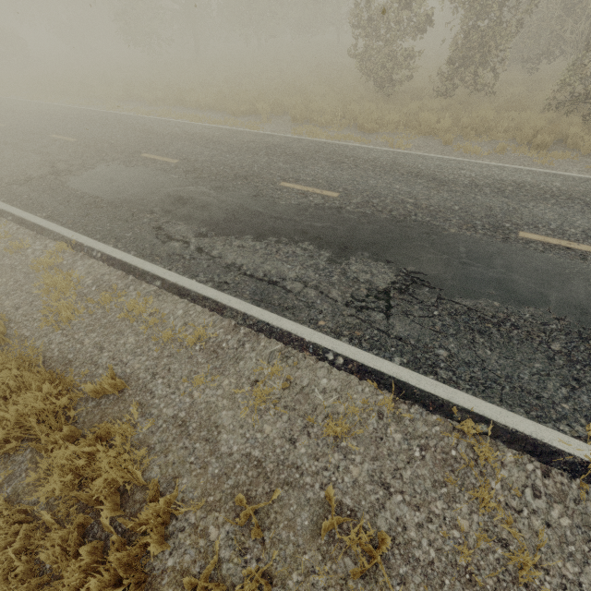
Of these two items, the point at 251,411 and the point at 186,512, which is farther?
the point at 251,411

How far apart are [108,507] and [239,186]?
6.39 meters

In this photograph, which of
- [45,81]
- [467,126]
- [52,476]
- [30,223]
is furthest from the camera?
[45,81]

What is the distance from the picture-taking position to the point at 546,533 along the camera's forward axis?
256 centimetres

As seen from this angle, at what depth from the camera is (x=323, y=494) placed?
9.29ft

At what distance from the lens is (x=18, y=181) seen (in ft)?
26.6

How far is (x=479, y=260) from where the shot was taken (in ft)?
15.7

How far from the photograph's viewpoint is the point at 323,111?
11.7 m

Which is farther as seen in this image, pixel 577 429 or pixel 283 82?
pixel 283 82

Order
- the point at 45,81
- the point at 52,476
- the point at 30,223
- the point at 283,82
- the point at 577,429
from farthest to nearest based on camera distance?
the point at 45,81 → the point at 283,82 → the point at 30,223 → the point at 577,429 → the point at 52,476

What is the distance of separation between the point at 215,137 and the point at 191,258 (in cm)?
683

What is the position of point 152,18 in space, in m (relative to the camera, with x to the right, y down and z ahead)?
(-11.18, -21.75, 23.16)

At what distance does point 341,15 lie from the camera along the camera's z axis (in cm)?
2608

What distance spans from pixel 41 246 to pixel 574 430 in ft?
29.4

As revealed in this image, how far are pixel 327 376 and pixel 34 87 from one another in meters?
27.4

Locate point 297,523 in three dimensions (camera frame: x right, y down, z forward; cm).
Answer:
(2, 207, 269)

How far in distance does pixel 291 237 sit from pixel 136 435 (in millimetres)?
3846

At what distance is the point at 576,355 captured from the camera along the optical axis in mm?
3523

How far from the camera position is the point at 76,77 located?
2120 cm

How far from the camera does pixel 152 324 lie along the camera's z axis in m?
4.39

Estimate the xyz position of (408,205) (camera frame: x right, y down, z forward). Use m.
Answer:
(2.34, -1.87, 6.12)

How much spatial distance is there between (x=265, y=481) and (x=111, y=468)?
5.15ft

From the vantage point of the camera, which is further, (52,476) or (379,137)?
(379,137)
